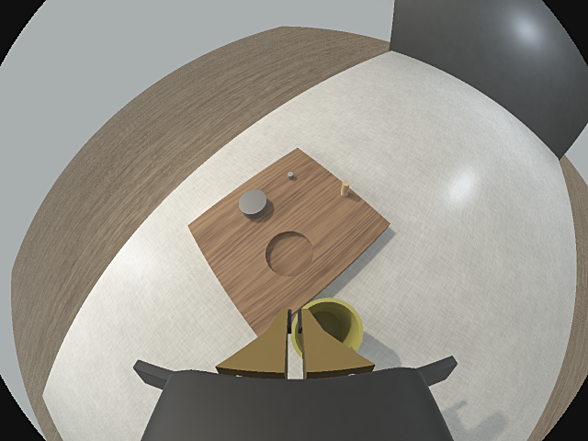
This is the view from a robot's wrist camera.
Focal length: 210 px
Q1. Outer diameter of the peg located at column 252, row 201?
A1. 35 mm

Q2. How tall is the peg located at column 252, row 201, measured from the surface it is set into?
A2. 12 mm

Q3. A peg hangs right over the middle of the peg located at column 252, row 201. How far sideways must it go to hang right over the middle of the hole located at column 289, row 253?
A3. 75 mm

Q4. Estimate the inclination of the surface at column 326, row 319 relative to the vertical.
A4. 90°

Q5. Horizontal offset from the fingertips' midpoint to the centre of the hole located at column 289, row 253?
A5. 67 mm

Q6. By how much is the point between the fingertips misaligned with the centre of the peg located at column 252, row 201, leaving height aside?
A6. 139 mm

